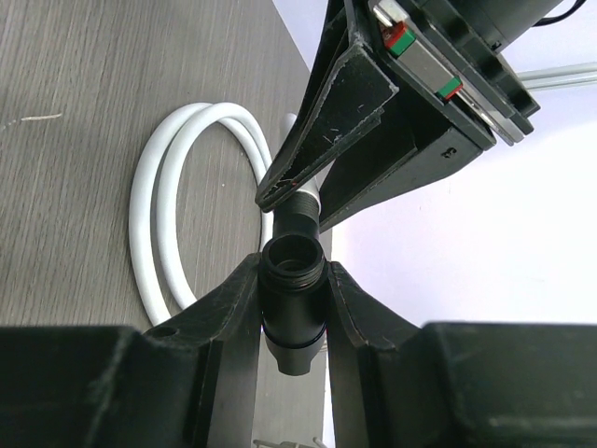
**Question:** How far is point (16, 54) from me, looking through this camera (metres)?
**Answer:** 0.191m

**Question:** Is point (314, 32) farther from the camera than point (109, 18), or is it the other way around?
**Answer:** point (314, 32)

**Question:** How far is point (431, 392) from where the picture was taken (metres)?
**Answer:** 0.037m

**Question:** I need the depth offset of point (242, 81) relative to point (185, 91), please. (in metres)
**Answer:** 0.098m

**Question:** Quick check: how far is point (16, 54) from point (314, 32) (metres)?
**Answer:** 0.537m

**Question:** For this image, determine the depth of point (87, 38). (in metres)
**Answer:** 0.230m

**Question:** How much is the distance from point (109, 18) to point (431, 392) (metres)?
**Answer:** 0.298m

